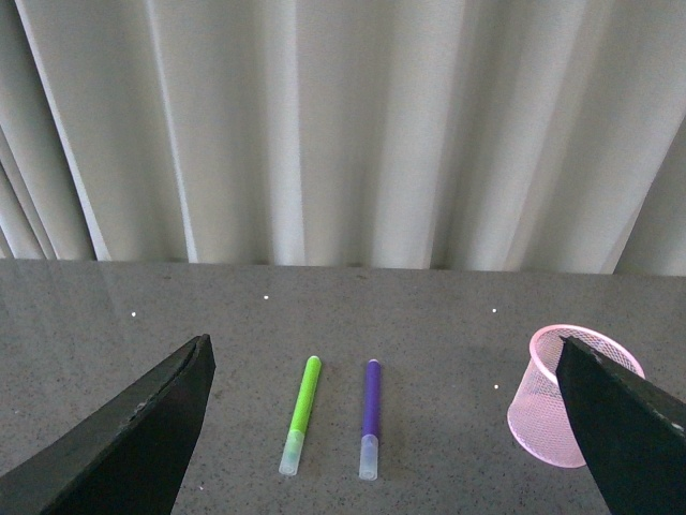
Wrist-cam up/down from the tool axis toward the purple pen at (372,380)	down
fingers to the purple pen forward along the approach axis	25cm
